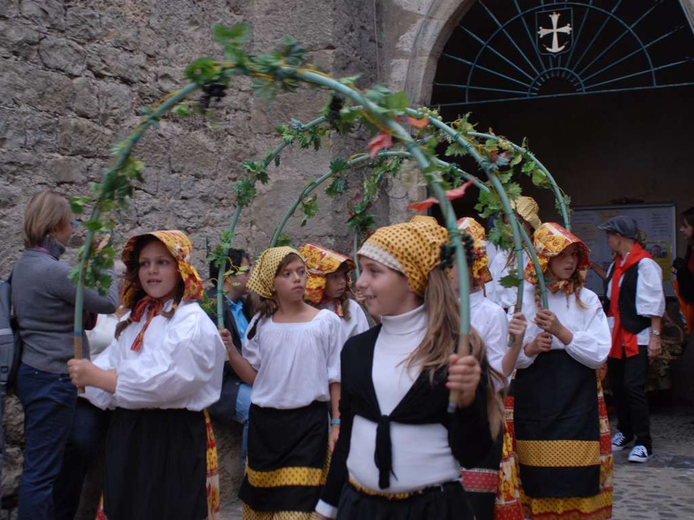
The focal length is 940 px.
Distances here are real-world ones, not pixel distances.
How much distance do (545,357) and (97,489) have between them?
101 inches

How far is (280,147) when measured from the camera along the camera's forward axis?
15.6 ft

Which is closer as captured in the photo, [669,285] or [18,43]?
[18,43]

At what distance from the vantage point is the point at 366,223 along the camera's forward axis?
18.5ft

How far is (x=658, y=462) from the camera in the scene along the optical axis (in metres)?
7.43

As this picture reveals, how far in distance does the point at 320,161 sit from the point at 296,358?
2.72m

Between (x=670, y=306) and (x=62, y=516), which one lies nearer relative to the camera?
(x=62, y=516)

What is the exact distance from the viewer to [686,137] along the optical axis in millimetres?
10625

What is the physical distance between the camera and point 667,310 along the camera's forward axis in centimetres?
1051

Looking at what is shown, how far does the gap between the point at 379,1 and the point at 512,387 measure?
144 inches

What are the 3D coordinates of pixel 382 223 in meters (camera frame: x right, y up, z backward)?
(0.28, 0.28, -7.36)

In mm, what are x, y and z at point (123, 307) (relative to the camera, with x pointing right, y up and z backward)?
(-974, -205, -4082)

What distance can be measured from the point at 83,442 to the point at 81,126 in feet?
5.84

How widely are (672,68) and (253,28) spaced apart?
5609 mm

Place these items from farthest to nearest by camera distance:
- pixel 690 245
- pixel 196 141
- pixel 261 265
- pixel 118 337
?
pixel 690 245, pixel 196 141, pixel 261 265, pixel 118 337

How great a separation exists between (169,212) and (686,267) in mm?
4937

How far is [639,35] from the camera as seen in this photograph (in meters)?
10.2

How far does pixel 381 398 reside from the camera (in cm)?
288

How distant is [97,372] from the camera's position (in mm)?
3680

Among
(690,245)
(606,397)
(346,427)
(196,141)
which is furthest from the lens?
(606,397)

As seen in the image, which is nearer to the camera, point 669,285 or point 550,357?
point 550,357

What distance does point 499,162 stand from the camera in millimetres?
4059

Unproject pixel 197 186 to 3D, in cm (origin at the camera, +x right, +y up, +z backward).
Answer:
(-101, 50, -632)
